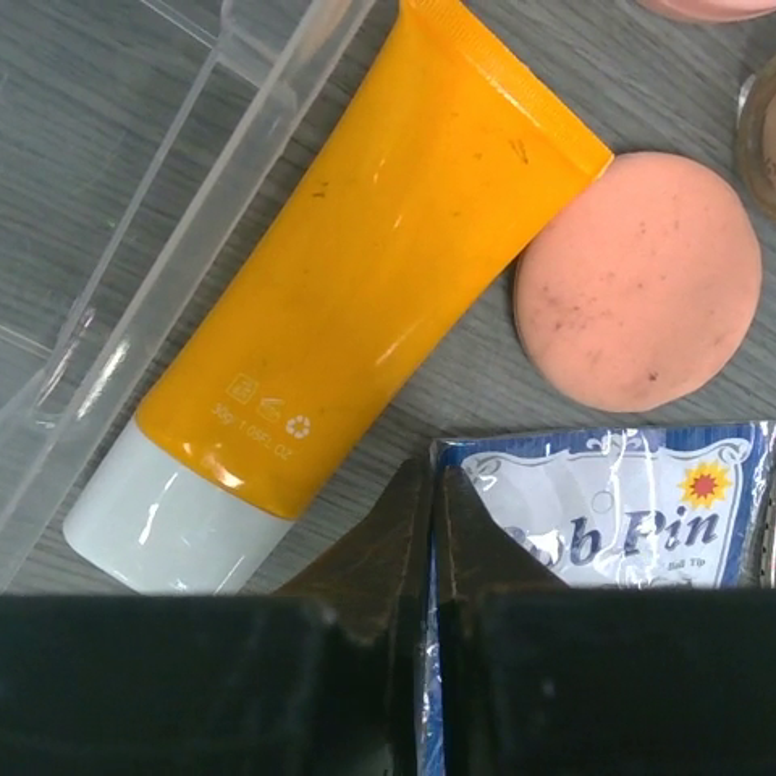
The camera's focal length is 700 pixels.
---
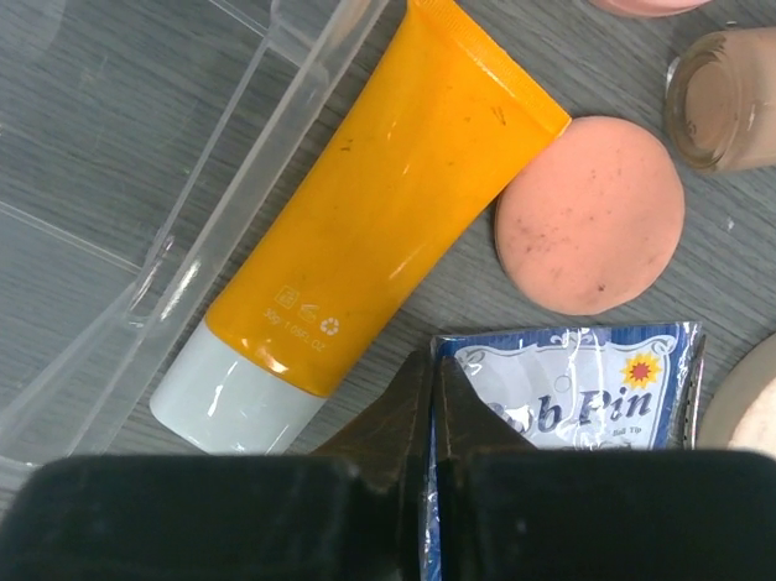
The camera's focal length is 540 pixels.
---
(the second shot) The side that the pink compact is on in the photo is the right.
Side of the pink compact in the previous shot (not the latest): right.
